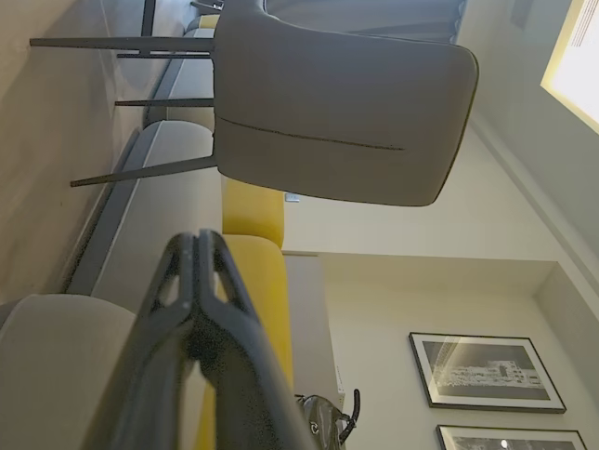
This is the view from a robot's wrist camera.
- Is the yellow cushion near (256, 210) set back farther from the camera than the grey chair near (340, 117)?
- Yep.
